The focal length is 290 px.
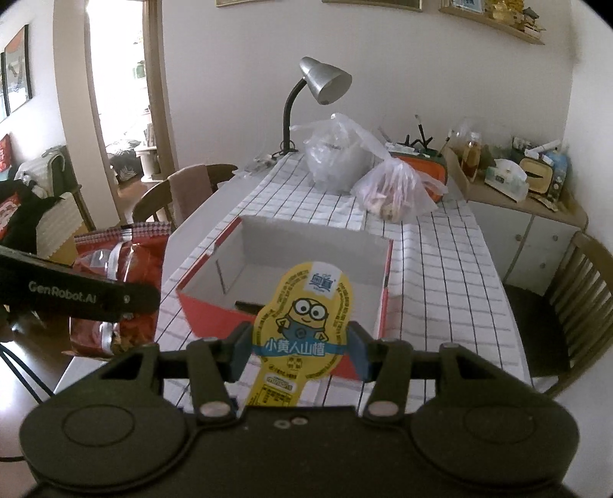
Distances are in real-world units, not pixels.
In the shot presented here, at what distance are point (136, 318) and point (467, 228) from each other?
76.4cm

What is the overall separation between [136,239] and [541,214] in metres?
1.122

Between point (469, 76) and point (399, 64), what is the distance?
288 millimetres

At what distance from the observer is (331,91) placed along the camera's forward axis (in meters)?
0.757

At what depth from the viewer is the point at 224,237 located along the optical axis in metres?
0.464

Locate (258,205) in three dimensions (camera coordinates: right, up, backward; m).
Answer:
(-0.118, 0.151, -0.765)

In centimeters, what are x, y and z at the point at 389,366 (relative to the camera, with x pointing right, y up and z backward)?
(2.6, -3.1, -7.7)

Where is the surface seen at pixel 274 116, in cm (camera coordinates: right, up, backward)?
(-11.2, 59.8, -106.8)

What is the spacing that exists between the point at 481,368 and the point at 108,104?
10.933ft

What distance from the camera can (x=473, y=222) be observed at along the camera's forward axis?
694 millimetres

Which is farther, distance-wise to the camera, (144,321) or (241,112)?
(241,112)

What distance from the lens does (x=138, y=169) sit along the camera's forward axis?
9.891ft

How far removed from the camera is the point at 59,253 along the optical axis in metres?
1.353

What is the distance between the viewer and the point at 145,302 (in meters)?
0.152

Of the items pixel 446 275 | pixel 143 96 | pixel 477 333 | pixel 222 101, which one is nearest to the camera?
pixel 477 333

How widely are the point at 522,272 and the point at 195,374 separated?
1216mm

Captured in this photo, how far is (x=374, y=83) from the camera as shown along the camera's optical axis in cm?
90.8

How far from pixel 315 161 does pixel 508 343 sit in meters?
0.673

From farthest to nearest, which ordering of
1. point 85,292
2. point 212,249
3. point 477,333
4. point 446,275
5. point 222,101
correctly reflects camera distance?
point 222,101
point 212,249
point 446,275
point 477,333
point 85,292

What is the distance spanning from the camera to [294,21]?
806 mm

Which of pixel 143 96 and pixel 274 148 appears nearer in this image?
pixel 274 148

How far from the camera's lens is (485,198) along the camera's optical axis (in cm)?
79.5

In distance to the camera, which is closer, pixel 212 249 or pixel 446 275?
pixel 446 275
